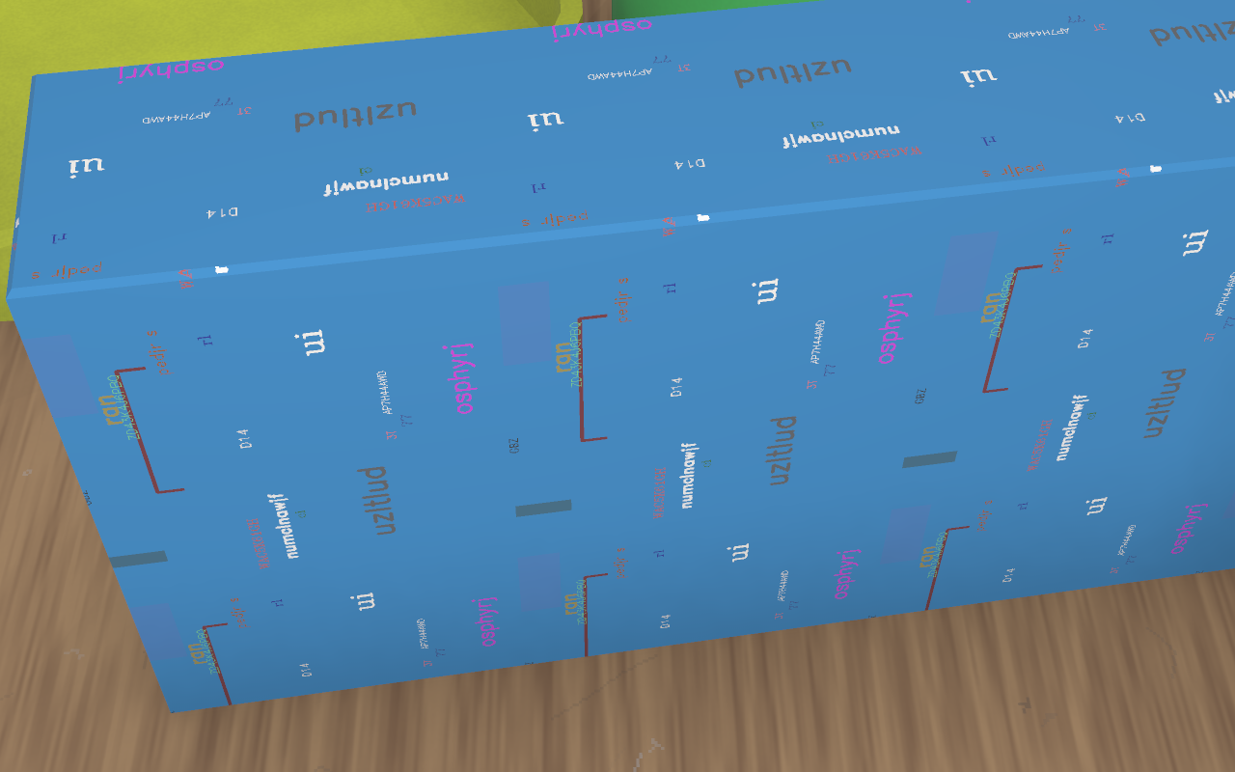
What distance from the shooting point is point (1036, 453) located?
233 millimetres

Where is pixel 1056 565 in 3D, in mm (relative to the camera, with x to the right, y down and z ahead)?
(69, 28, 256)

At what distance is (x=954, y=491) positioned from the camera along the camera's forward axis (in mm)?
237

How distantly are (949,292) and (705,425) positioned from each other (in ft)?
0.119

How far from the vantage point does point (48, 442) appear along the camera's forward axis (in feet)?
0.929

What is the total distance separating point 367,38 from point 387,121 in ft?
0.533

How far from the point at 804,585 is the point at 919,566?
0.059 feet

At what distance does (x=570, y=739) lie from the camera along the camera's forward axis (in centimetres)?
24.6

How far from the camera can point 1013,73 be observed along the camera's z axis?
205mm

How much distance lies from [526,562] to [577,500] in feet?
0.049

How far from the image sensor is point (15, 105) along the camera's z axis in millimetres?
338

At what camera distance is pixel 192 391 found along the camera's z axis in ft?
0.641

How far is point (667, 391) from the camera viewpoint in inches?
8.25

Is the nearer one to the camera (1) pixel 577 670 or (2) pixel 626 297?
(2) pixel 626 297

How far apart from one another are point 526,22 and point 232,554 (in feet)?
0.569

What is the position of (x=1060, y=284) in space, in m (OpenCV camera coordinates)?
(0.056, -0.013, 0.206)

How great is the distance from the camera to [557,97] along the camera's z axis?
0.202 meters

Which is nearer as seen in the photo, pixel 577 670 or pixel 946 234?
pixel 946 234

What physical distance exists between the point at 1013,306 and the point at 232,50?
8.04 inches

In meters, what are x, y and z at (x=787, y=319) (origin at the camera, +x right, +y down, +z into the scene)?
(0.021, -0.008, 0.203)
